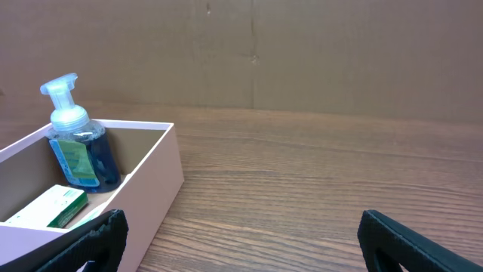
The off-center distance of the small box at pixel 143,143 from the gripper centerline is 146 mm to the left.
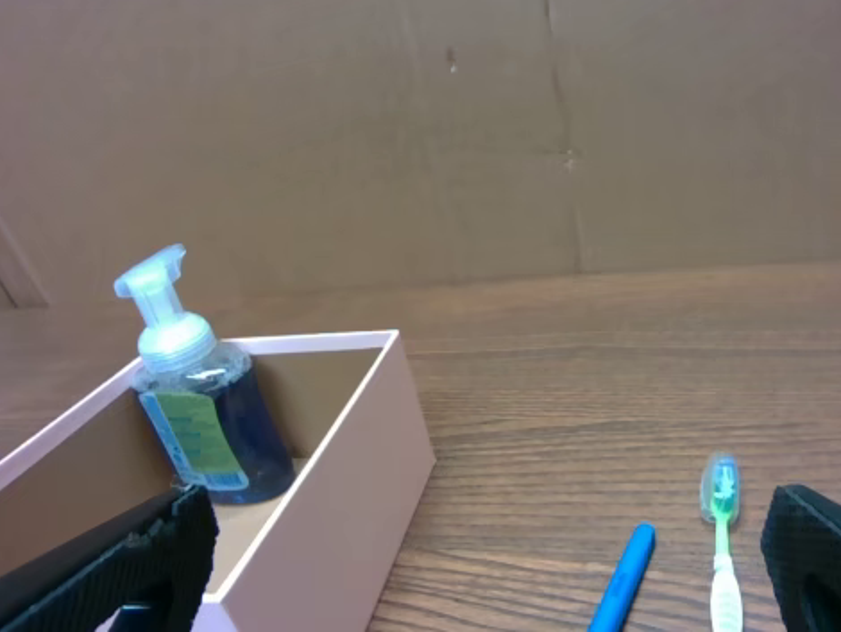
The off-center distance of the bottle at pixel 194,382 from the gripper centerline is 177 mm to the left.
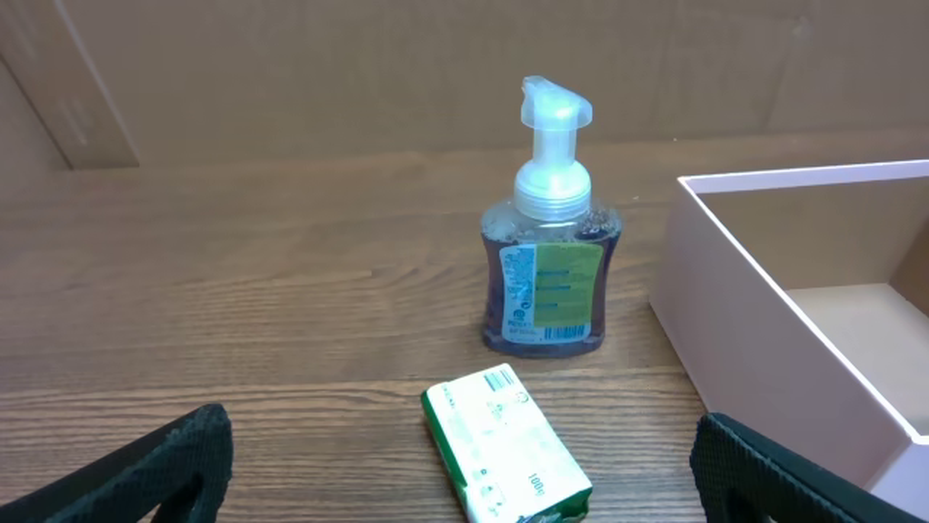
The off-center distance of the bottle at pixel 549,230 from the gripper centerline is 45 mm to the right.
